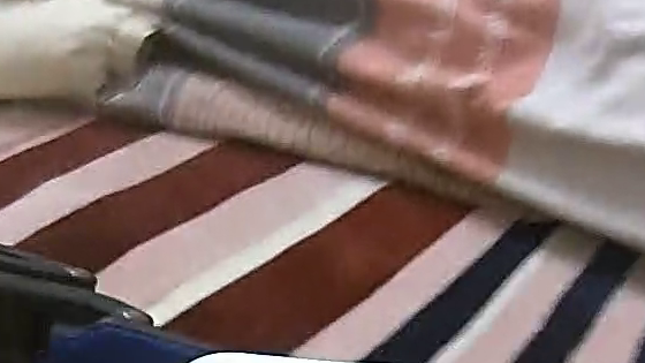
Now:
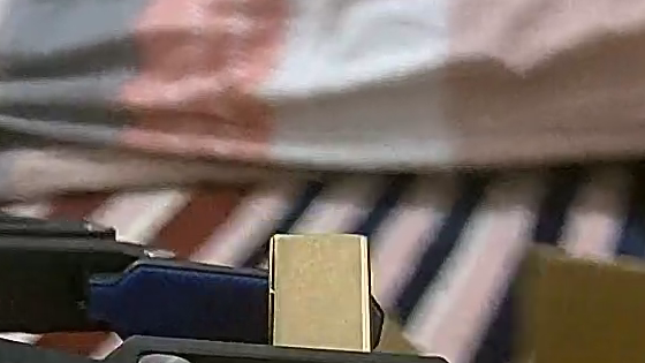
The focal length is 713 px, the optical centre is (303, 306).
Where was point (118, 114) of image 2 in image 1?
[328, 74]
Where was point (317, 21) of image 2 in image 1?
[587, 57]
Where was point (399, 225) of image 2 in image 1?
[610, 301]
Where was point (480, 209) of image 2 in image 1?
out of view
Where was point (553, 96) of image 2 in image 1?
out of view
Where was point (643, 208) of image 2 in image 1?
out of view
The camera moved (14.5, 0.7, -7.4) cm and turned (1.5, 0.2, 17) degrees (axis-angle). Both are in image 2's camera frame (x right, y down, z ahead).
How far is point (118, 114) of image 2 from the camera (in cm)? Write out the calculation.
In image 1: (328, 74)
Lens distortion: too large to triangulate
Estimated depth ~ 66.5 cm
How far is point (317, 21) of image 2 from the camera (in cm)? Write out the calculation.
In image 1: (587, 57)
Lens distortion: too large to triangulate
Estimated depth ~ 58.7 cm
